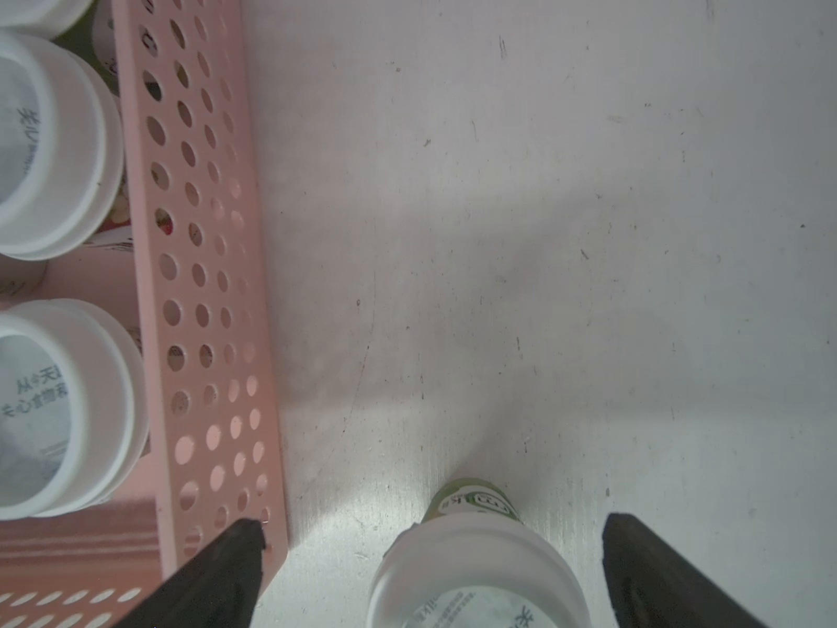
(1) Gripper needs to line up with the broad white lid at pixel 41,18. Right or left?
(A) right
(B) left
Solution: B
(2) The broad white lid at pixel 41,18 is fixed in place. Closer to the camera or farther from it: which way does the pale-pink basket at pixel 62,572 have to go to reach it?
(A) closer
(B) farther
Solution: A
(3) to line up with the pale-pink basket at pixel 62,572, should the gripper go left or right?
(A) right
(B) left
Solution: B
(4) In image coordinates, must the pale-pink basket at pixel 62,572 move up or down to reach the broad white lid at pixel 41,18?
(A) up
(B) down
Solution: A
